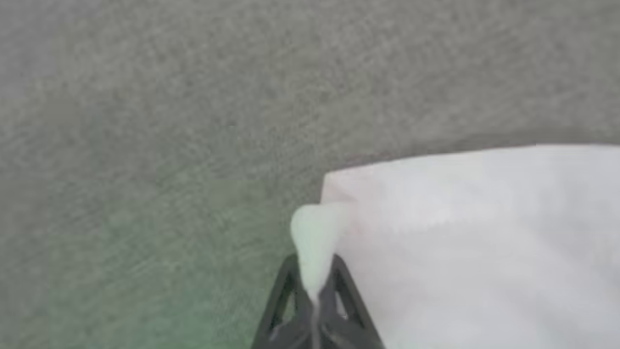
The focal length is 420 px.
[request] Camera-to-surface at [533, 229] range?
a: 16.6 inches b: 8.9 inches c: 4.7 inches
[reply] c: 4.7 inches
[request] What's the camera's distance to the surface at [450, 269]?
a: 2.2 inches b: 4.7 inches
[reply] b: 4.7 inches
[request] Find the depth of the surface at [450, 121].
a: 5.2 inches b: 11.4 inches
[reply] a: 5.2 inches
